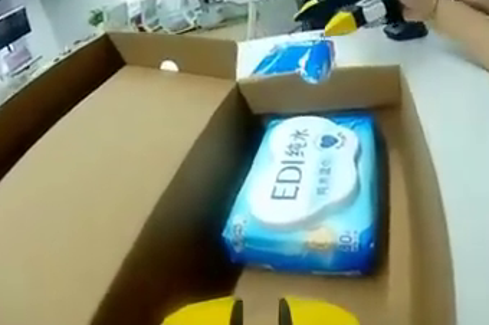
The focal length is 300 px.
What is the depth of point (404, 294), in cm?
17.3
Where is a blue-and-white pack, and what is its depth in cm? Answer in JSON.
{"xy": [305, 209], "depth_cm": 18.7}
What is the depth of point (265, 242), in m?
0.191
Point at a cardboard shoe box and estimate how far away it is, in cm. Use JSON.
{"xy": [68, 226], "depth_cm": 15.5}
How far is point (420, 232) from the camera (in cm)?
19.0
